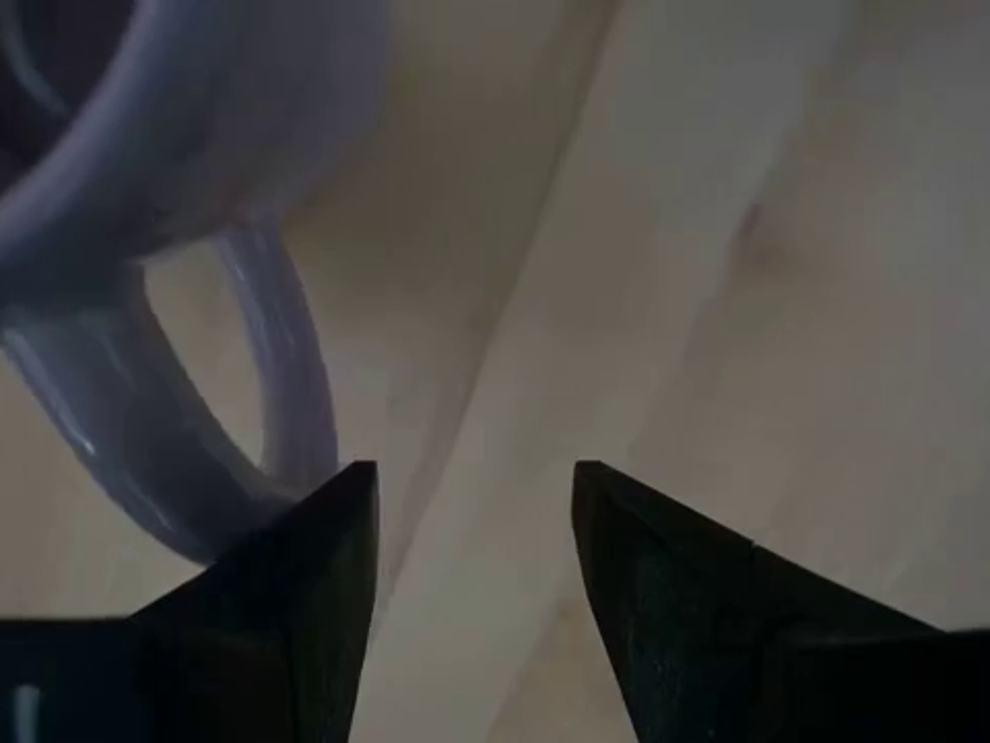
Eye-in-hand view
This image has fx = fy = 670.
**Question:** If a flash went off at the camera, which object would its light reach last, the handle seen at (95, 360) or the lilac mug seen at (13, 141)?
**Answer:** The lilac mug.

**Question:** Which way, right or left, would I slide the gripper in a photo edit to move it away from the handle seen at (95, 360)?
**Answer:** Right.

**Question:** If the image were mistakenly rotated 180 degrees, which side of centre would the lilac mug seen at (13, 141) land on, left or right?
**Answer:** Right.

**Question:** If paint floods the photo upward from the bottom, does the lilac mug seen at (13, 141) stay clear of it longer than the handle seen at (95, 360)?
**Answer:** Yes.

